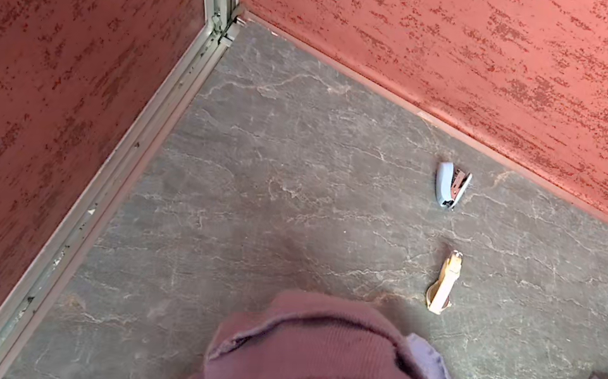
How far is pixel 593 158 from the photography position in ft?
1.88

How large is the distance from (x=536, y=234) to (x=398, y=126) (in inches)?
10.22

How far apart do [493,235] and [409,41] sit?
0.913ft

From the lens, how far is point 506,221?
58.7 centimetres

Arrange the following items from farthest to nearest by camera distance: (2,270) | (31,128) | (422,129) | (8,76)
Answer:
(422,129)
(2,270)
(31,128)
(8,76)

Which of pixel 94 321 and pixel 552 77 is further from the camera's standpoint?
pixel 552 77

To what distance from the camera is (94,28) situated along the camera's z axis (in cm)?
47.5

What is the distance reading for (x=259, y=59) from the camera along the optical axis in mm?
634

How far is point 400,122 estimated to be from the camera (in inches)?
24.77

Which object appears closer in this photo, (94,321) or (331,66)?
(94,321)

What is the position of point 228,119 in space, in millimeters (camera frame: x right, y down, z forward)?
(-87, -80, 588)

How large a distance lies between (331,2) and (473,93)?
226 millimetres

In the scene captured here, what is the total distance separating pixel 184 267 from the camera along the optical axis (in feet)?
1.65

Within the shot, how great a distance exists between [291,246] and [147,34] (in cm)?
27.9

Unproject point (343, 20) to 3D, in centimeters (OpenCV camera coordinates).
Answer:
(6.1, -21.5, 61.9)

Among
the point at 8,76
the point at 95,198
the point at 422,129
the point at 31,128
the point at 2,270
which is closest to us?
the point at 8,76

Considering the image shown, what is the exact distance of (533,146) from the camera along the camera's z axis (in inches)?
24.04

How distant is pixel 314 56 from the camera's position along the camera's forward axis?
0.65 m

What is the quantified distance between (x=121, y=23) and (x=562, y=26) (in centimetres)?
47.6

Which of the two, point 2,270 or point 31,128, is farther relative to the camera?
point 2,270

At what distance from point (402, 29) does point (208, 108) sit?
268 mm

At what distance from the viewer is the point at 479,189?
0.60 m

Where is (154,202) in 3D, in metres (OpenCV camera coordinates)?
(-0.159, 0.017, 0.528)
